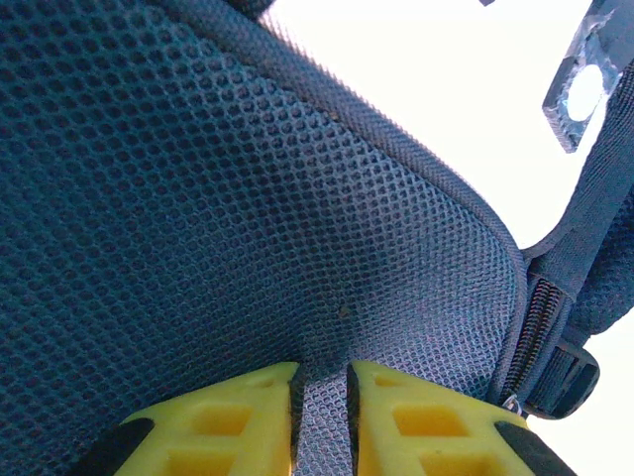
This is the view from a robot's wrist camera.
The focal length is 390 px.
Measured in 3D, the distance from pixel 359,368 to pixel 330,454 is 3.8 centimeters.
The camera depth at pixel 330,454 is 10.4 centimeters.
The camera is separated from pixel 299,356 by 8.9 centimeters.
